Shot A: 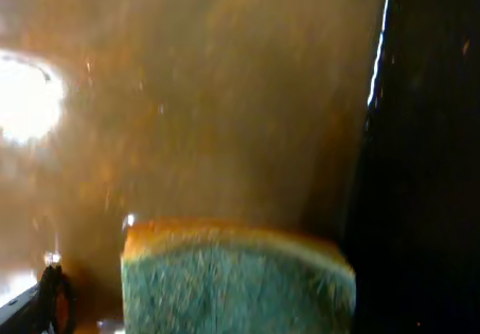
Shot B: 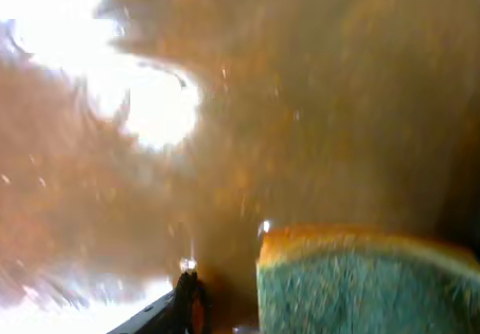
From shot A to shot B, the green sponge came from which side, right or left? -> left
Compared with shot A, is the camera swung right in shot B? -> no
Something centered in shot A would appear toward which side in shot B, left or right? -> right
